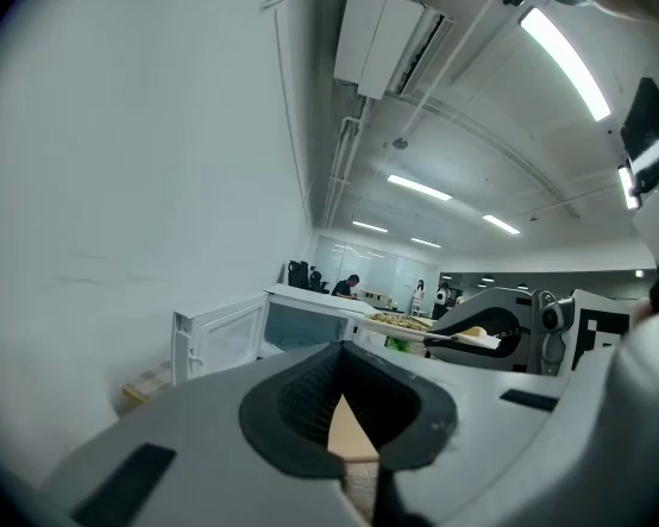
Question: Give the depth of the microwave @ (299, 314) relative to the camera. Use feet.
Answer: 2.5 ft

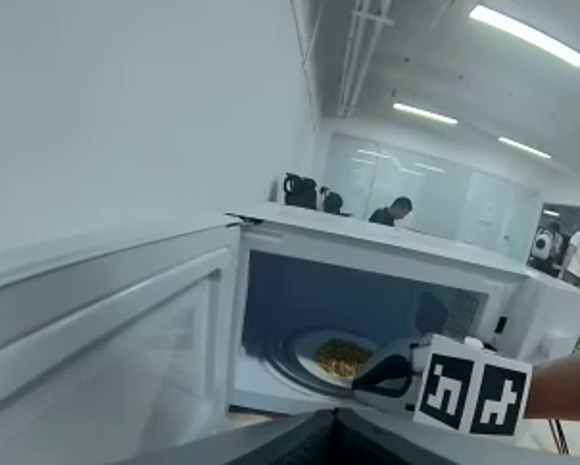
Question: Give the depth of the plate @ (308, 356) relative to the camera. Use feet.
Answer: 1.3 ft

